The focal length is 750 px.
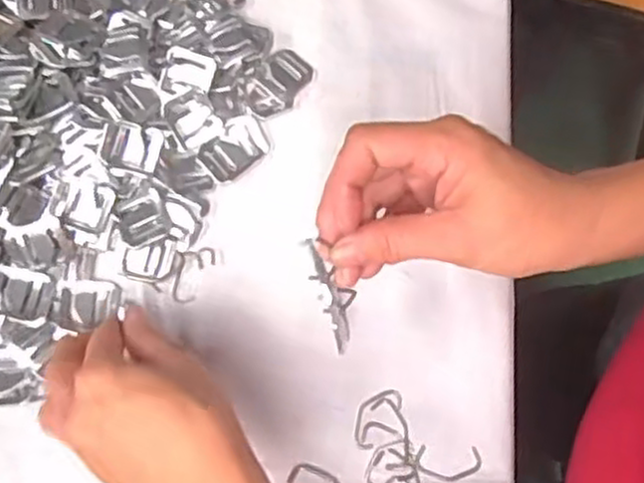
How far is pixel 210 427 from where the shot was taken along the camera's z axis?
33.4cm

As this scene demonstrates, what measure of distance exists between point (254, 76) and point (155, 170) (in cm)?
8.8

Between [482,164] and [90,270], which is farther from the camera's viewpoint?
[90,270]

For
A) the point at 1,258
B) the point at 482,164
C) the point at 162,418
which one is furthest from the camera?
the point at 1,258

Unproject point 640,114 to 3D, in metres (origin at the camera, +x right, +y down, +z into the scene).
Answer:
(0.597, -0.238, 1.380)

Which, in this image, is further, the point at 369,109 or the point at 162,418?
the point at 369,109

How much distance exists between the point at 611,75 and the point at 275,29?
103.2 cm

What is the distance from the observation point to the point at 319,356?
0.46m

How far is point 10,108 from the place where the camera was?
447mm

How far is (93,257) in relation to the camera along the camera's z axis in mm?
468

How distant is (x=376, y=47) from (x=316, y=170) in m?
0.10

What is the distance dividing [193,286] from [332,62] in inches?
6.83

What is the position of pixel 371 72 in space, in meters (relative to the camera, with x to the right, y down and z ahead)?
(0.033, -0.113, 0.496)

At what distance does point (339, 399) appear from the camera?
0.45 m

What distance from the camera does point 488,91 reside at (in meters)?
0.49

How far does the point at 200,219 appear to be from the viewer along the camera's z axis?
47.2 centimetres

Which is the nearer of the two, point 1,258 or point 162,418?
point 162,418

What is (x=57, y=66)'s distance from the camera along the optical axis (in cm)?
46.4

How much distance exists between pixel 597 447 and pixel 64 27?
1.292ft

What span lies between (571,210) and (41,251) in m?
0.31

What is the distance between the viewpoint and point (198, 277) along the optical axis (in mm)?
466

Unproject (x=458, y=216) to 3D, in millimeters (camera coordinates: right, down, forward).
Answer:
(56, -10, 308)

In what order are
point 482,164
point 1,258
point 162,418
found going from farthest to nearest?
1. point 1,258
2. point 162,418
3. point 482,164
